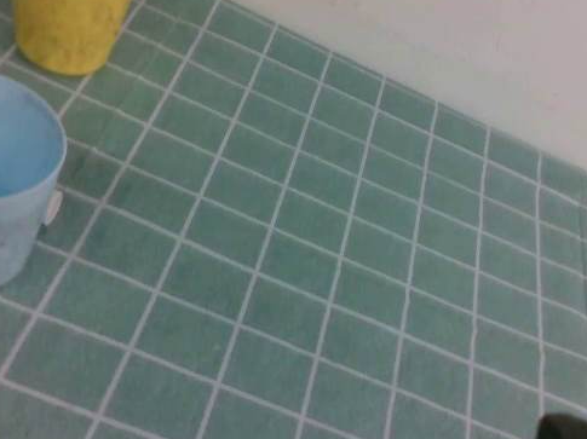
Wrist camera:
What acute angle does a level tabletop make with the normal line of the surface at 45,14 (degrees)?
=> 7 deg
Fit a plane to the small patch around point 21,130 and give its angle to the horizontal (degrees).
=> 82 deg
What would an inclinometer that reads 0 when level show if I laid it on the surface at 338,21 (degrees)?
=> 88 deg
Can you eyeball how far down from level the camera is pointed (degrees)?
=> 44 deg
